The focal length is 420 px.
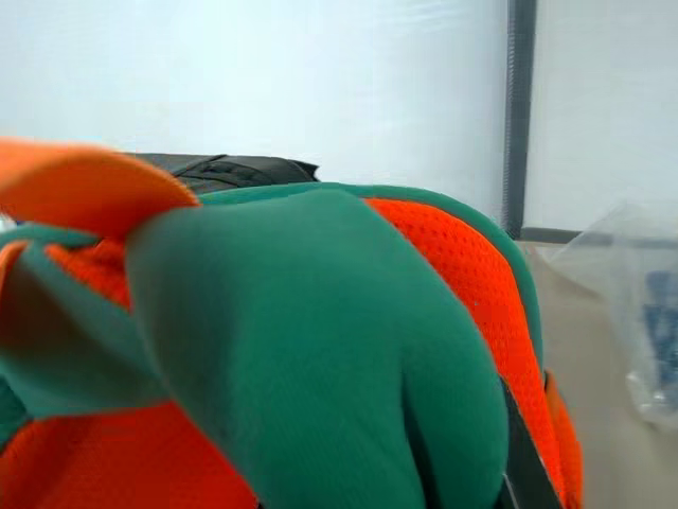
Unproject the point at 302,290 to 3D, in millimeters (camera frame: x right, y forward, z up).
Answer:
(-5, 69, -6)

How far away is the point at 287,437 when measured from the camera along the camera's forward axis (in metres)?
0.060

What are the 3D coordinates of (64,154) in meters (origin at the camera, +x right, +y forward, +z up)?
(-0.044, 0.067, 0.016)

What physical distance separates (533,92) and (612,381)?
414 mm

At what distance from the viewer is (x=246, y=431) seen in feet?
0.207

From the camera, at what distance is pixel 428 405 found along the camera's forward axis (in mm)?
64

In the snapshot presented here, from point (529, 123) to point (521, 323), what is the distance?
0.582m

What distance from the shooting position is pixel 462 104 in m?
0.630

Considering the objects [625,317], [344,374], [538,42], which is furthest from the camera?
[538,42]

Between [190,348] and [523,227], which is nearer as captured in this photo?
[190,348]

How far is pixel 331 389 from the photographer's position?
6.1 cm

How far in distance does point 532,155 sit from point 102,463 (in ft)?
2.148

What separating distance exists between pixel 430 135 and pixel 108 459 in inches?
25.93

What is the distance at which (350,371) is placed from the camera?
6.3 centimetres

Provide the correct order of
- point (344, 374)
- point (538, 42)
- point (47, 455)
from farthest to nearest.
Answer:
point (538, 42), point (47, 455), point (344, 374)

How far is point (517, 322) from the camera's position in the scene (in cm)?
9.8

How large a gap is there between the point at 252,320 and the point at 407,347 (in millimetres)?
25

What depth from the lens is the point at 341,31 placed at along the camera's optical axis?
64.0 centimetres

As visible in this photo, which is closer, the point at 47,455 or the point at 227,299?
the point at 227,299

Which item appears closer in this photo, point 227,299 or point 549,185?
point 227,299

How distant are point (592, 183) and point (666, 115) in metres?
0.115

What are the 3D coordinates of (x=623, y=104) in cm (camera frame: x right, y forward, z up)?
(37.6, 53.5, 19.6)

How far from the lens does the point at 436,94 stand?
638 millimetres
